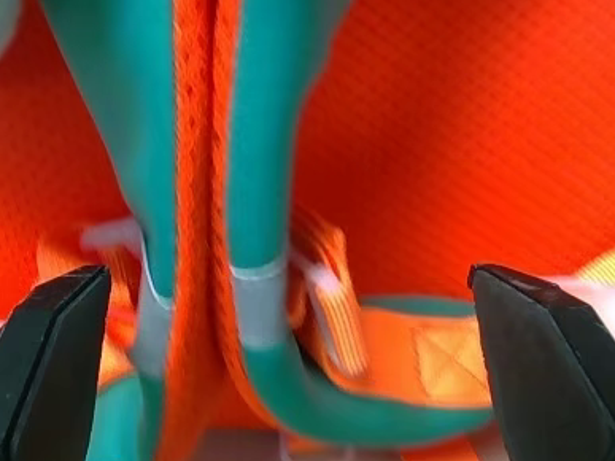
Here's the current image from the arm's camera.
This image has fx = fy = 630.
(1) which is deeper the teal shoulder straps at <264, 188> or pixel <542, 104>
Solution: Pixel <542, 104>
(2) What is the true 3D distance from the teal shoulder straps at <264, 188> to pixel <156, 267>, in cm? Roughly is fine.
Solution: About 3cm
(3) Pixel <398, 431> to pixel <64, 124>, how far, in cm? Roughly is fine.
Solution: About 12cm
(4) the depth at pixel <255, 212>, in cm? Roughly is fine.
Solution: About 12cm
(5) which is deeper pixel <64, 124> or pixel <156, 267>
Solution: Pixel <64, 124>
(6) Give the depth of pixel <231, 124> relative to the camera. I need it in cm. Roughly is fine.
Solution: About 11cm
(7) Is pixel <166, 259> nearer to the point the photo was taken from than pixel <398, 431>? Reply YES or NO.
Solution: YES
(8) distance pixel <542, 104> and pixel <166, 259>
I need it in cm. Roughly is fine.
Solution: About 12cm
